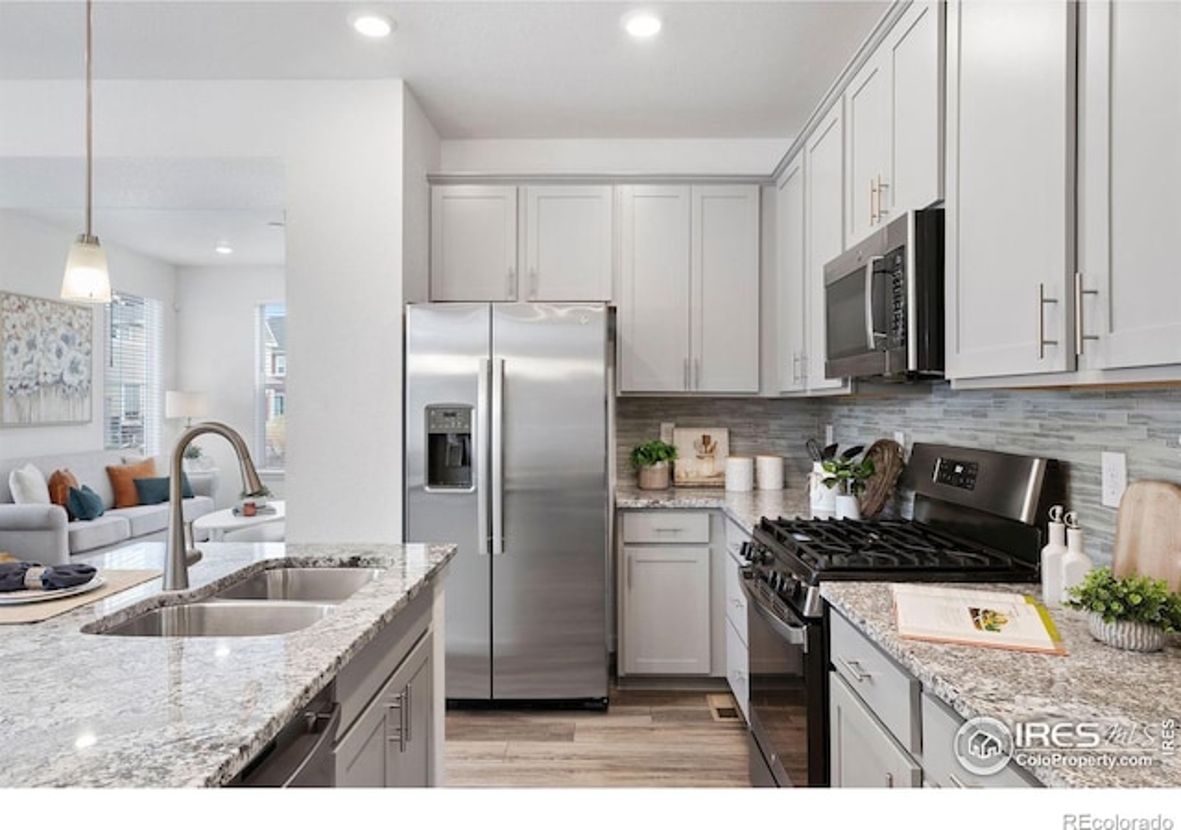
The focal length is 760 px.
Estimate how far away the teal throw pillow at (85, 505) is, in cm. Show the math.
Endpoints: (66, 507), (105, 507)
True span ≈ 27.2 cm
Apparent span = 105 - 66 = 39 px
Depth = focal length * true span / apparent span = 760 * 27.2 / 39 = 530.1 cm
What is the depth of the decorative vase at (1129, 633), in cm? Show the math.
Endpoints: (1087, 627), (1165, 643)
True span ≈ 13.5 cm
Apparent span = sqrt((1165 - 1087)^2 + (643 - 627)^2) = 80 px
Depth = focal length * true span / apparent span = 760 * 13.5 / 80 = 128.2 cm
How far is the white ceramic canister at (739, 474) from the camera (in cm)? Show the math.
Endpoints: (739, 456), (739, 492)
True span ≈ 17.7 cm
Apparent span = 492 - 456 = 36 px
Depth = focal length * true span / apparent span = 760 * 17.7 / 36 = 373.7 cm
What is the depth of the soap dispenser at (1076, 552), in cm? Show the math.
Endpoints: (1068, 512), (1068, 598)
True span ≈ 17.7 cm
Apparent span = 598 - 512 = 86 px
Depth = focal length * true span / apparent span = 760 * 17.7 / 86 = 156.4 cm
